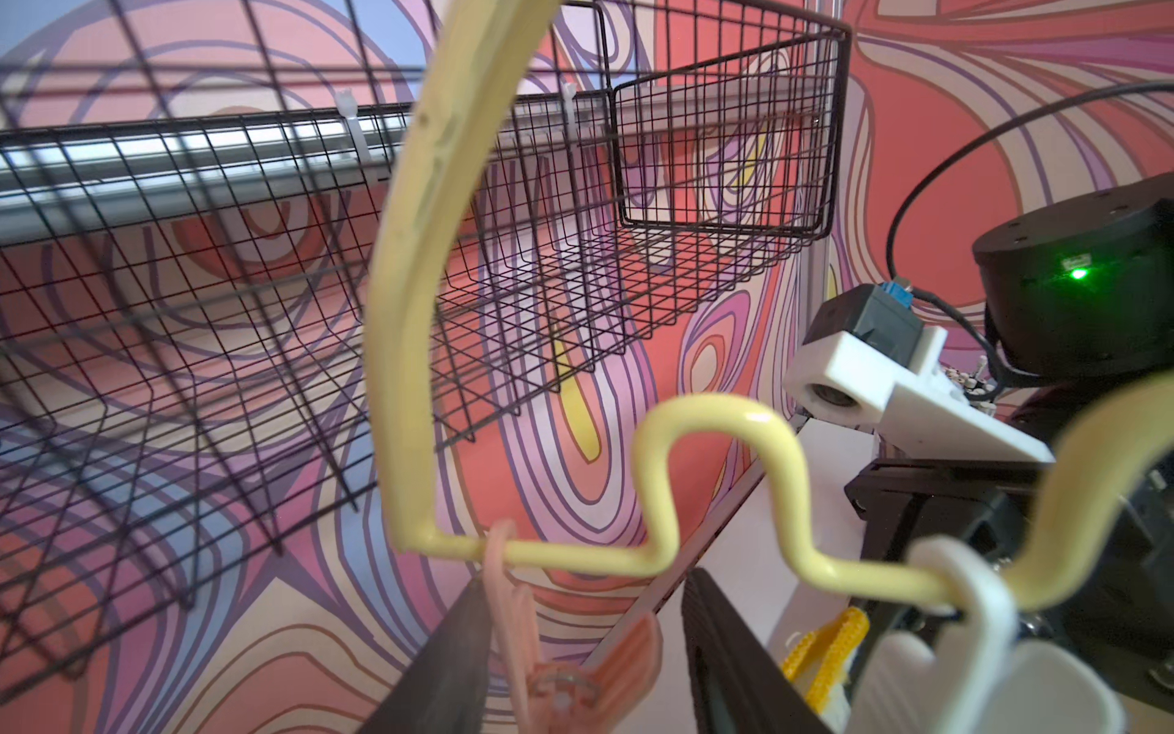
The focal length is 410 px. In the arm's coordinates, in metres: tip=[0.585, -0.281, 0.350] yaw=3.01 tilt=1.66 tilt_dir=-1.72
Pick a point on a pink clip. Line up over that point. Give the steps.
Pink clip: at (625, 649)
Where the gripper would land: (590, 592)
Gap right in the picture ≈ 0.005 m
Gap up in the picture ≈ -0.001 m
Picture right, in the arm's axes = (cos(yaw), sin(yaw)) = (cos(3.01), sin(3.01)) = (-0.991, 0.131)
Picture up, in the arm's axes = (-sin(yaw), cos(yaw)) = (-0.131, -0.991)
Move = gap right * picture right + gap up * picture up = 0.005 * (-0.991, 0.131) + (-0.001) * (-0.131, -0.991) = (-0.005, 0.002) m
Target = tip + move = (0.585, -0.281) + (-0.005, 0.002) = (0.580, -0.279) m
Length of the move = sqrt((-0.005)^2 + 0.002^2) = 0.005 m
Lined up to begin with (within 0.02 m)? 0.005 < 0.02, so yes
